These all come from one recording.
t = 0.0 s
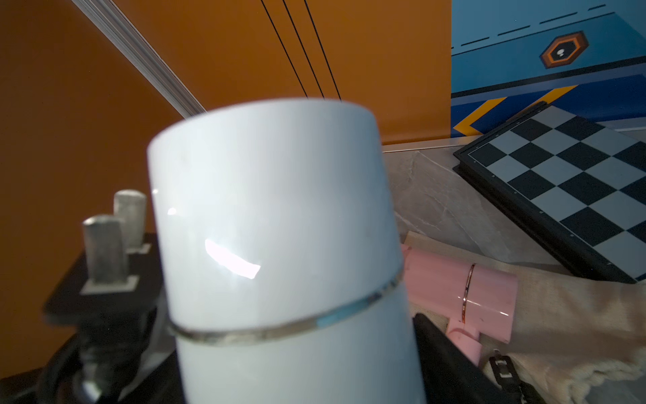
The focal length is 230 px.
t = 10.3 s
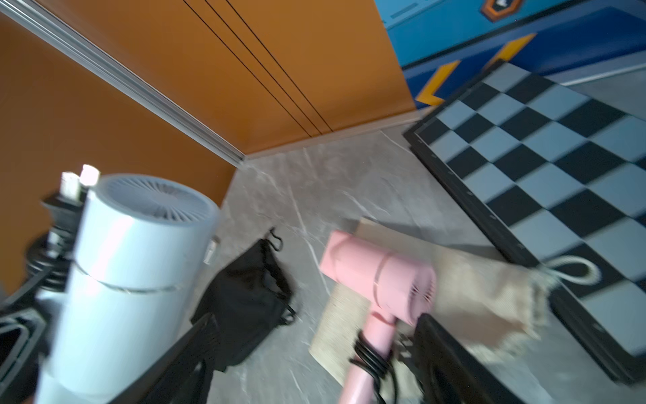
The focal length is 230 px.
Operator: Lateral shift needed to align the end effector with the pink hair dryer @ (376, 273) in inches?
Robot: Right 2.7 inches
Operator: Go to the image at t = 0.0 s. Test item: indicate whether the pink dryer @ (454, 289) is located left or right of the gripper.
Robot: Right
